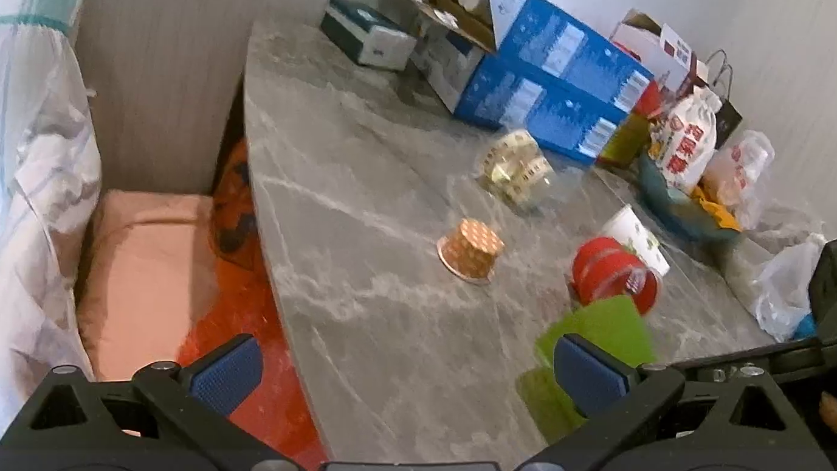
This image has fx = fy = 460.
Let's figure out how wide the orange dotted cup @ (470, 250) is.
[A] 0.046 metres
[B] 0.093 metres
A
Can you tell how far the grey marble table @ (347, 180) is from the camera?
[A] 0.747 metres
[B] 0.383 metres
B
